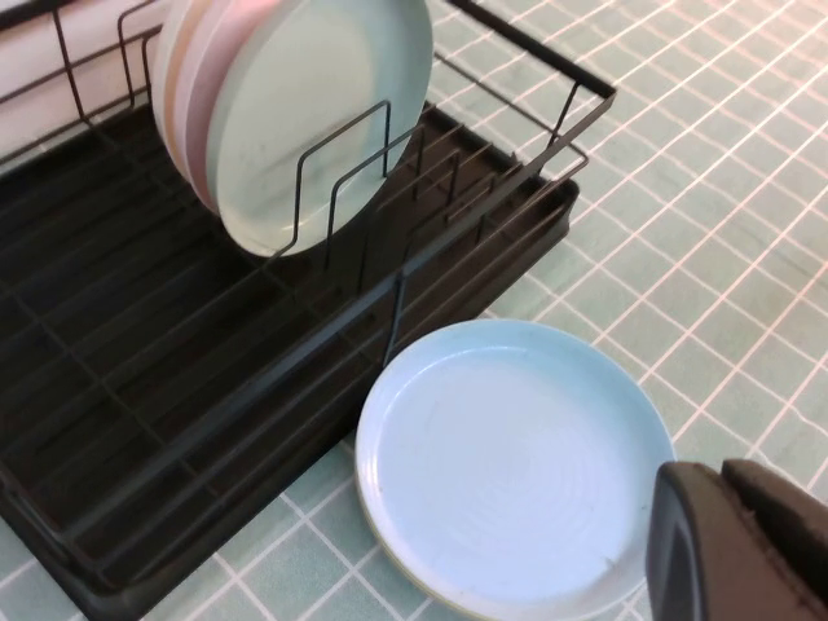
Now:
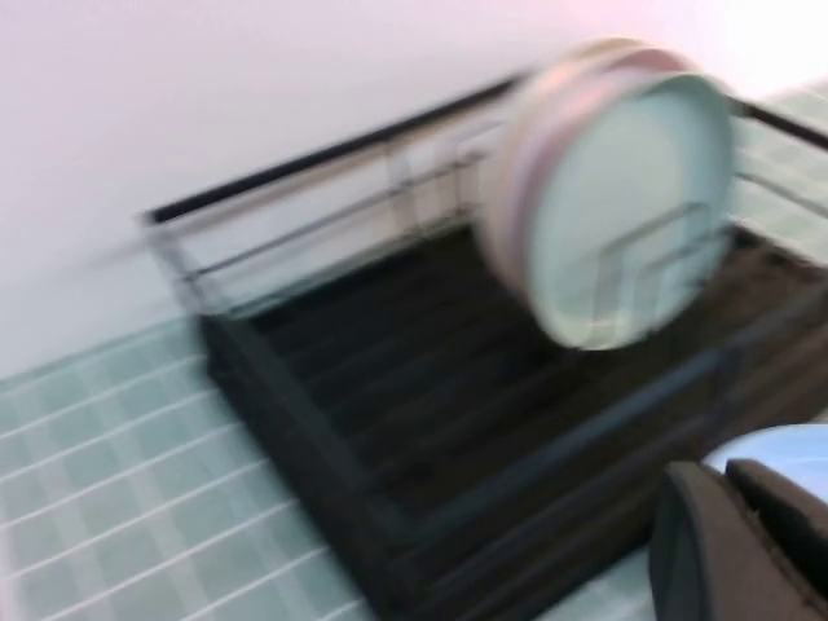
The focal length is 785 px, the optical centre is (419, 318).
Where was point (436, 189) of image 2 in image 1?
[112, 61]
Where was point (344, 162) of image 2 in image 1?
out of view
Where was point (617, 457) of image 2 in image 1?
[316, 370]
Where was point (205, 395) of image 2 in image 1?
out of view
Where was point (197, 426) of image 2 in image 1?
out of view
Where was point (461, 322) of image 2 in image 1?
[152, 226]
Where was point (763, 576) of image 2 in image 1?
on the gripper
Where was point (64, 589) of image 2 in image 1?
out of view
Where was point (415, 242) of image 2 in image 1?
[94, 125]
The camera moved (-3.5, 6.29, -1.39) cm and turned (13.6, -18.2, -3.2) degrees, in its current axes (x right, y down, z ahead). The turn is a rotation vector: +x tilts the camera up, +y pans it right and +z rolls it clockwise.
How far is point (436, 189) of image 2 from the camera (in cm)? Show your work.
Same point in image 1: (112, 61)
Lens distortion: small
Without the rotation = (112, 61) rotated by (-13.6, 18.2, 3.2) degrees = (392, 259)
Shift in y = 259 - 189 = 70 px
Pixels from centre = 259 - 318 = -59 px
Depth = (focal length * move down - pixels from centre * move ahead) / shift = (785 * 6.29 - (-59) * (-1.39)) / 70 = (4937.65 - 82.01) / 70 = 4855.64 / 70 = 69.4 cm
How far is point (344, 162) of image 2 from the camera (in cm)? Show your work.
Same point in image 1: out of view, so can't triangulate
Depth ≈ 62.8 cm
